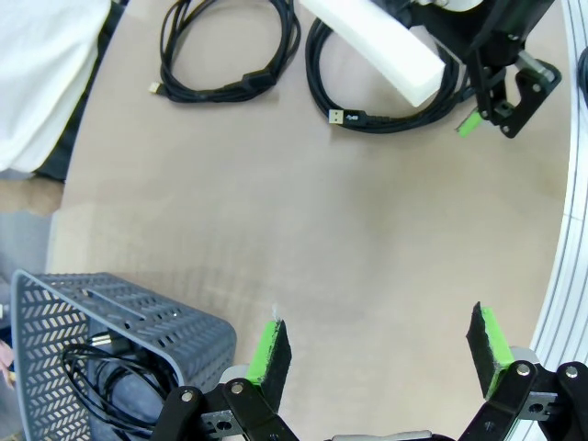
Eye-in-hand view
- What is the depth value of the bare table @ (322, 231)?
(A) 65 cm
(B) 15 cm
(C) 31 cm
- C
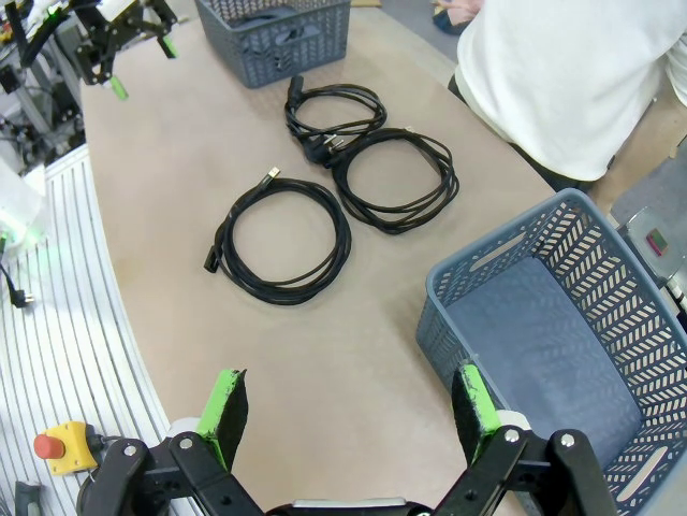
- What is the depth value of the red stop button @ (54, 442)?
(A) 24 cm
(B) 14 cm
(C) 40 cm
- C
